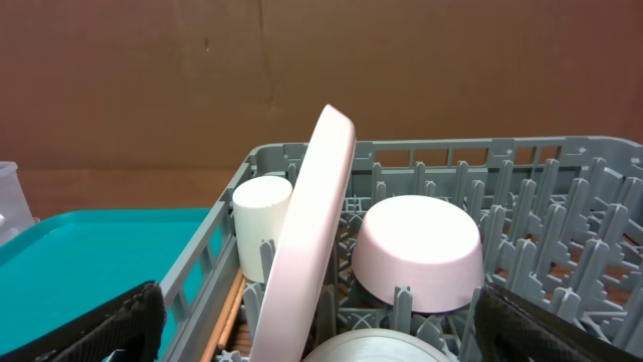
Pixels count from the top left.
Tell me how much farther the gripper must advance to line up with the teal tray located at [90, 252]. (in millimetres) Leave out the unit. 268
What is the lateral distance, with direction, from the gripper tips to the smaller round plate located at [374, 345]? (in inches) 1.2 right
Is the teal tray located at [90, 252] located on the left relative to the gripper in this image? Yes.
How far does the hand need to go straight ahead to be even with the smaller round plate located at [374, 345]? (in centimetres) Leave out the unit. 5.2
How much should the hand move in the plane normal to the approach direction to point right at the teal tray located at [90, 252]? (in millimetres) 298 left and 189 down
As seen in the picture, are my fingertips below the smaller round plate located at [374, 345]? No.
